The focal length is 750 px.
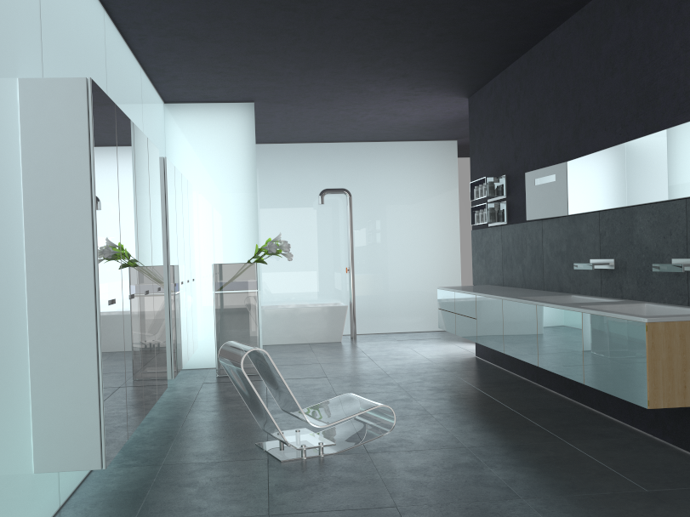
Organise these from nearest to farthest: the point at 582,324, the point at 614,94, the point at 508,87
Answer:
1. the point at 582,324
2. the point at 614,94
3. the point at 508,87

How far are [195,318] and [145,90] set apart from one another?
297cm

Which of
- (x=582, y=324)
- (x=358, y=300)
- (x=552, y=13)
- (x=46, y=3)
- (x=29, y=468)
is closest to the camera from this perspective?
(x=29, y=468)

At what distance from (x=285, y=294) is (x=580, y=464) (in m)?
9.77

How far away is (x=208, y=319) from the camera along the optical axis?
35.1 ft

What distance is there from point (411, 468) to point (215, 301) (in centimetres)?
515

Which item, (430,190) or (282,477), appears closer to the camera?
(282,477)

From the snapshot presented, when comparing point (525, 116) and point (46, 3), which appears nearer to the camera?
point (46, 3)

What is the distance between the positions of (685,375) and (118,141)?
390 centimetres

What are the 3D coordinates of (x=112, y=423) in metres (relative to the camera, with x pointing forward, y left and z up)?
(4.47, 1.38, -0.98)

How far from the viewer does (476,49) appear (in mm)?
8462

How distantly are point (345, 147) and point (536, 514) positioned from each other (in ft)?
36.4

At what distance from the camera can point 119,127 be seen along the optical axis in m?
5.04

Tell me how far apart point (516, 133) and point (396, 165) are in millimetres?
5930

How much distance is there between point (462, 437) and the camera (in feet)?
20.4

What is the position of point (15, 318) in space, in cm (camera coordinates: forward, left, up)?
(401, 176, -32)

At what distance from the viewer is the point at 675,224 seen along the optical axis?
561 centimetres

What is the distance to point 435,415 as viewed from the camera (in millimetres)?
7102

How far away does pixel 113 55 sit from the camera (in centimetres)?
704

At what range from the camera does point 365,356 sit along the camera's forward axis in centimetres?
1147

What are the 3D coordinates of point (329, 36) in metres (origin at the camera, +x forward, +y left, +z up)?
(7.78, 0.16, 2.27)

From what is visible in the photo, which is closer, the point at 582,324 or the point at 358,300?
the point at 582,324

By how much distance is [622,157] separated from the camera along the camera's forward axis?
6.36 metres
